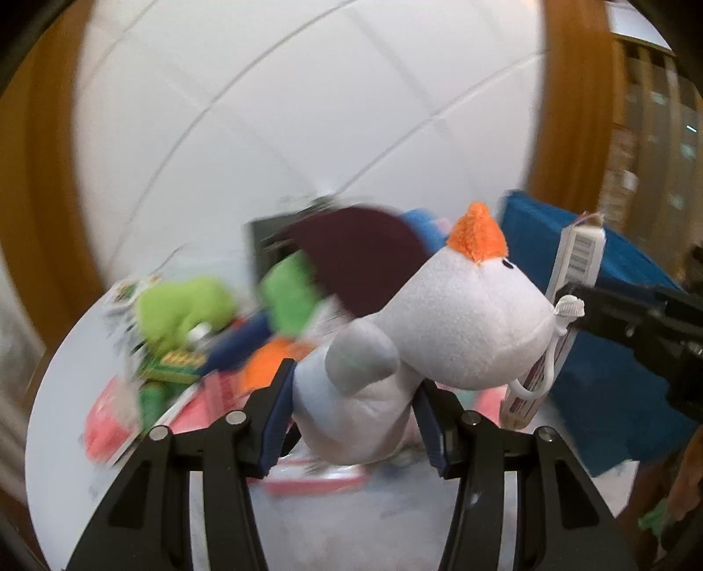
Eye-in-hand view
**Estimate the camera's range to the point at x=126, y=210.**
~20.9 inches

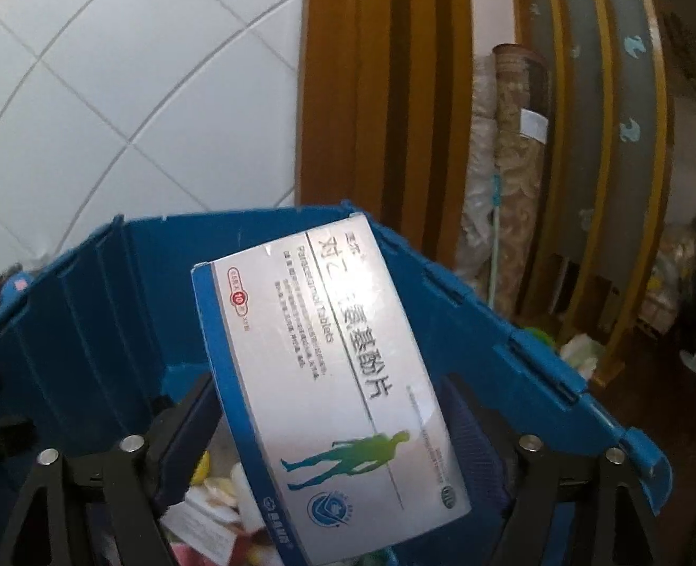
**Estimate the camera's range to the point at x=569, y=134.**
~35.8 inches

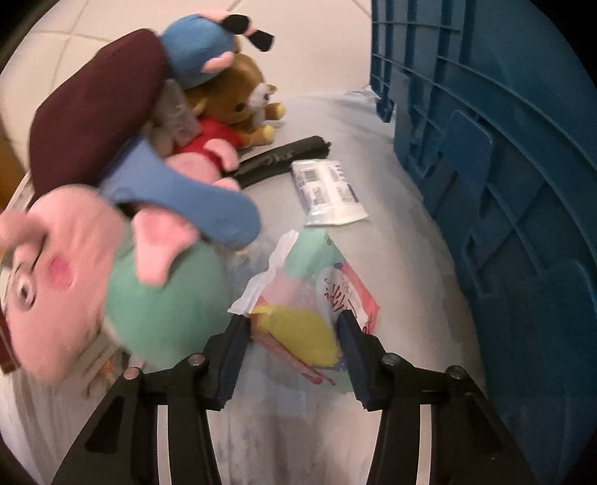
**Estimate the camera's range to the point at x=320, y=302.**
~4.4 inches

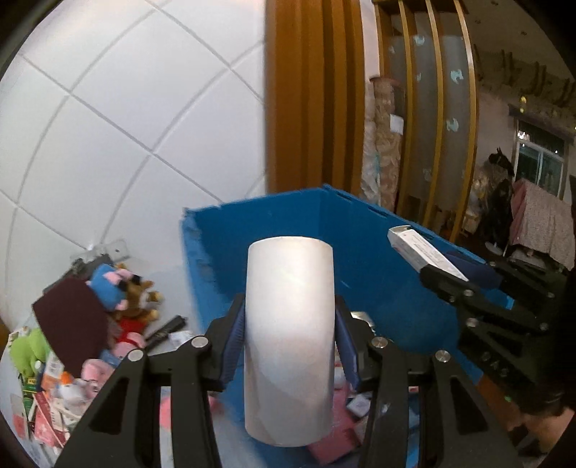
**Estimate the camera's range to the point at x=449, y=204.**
~42.6 inches

